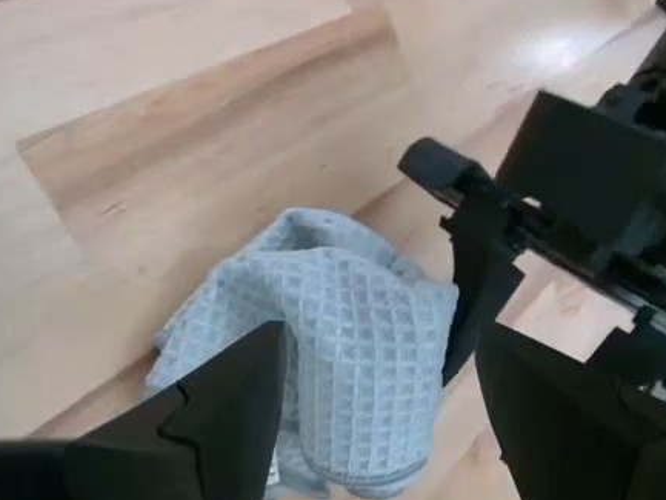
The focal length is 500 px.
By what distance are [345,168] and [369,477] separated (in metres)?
0.15

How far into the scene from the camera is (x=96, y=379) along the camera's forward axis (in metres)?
0.19

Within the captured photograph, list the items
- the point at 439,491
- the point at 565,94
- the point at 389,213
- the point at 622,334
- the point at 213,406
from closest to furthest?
the point at 213,406 < the point at 622,334 < the point at 389,213 < the point at 439,491 < the point at 565,94

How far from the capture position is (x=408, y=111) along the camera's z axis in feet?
0.95

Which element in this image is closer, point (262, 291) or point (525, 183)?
point (525, 183)

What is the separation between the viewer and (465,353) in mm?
206

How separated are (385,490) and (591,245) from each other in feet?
0.38

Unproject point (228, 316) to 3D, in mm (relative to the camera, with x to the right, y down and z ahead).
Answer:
(-40, 26, 193)

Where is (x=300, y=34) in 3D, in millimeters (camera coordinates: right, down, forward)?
(-16, -105, 244)

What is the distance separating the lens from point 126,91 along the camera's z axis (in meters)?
0.20

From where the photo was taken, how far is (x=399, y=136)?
285 mm

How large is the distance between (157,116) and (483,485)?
31.4 centimetres

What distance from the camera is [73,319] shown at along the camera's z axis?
18.8cm

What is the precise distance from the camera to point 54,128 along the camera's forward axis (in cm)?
18.2

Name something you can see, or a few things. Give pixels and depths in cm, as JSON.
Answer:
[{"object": "towel", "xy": [342, 350], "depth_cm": 16.9}]

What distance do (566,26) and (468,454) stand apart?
331mm

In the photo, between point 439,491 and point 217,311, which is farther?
point 439,491

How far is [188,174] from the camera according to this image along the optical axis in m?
0.21
